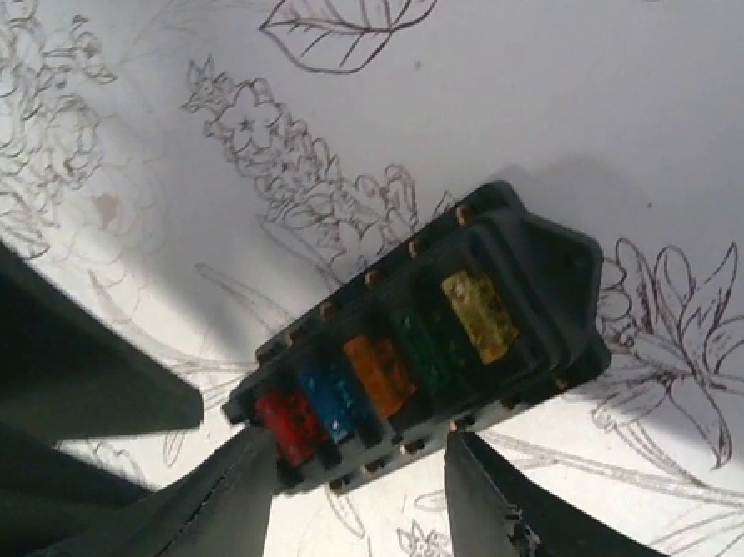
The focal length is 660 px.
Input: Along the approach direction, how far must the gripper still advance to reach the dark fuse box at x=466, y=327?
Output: 0.013 meters
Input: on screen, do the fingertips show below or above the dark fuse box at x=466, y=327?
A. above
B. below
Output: B.
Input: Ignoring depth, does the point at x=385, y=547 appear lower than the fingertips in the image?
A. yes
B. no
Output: A.
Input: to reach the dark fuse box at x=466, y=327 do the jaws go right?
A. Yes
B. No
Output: A.
